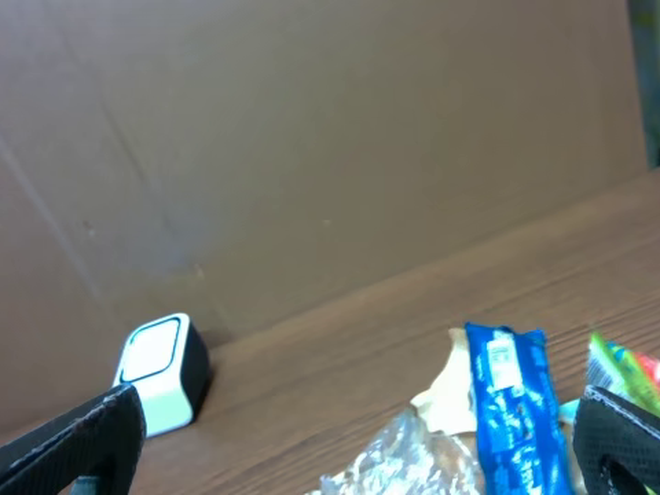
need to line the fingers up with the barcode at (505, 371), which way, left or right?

Hmm, right.

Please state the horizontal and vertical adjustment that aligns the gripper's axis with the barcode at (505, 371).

Shift 4 inches right and 5 inches down.

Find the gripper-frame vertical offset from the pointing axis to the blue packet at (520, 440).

The gripper should go 5 inches down.

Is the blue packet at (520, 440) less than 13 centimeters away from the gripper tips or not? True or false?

false

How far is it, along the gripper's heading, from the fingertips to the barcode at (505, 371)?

I'd say 6 inches.

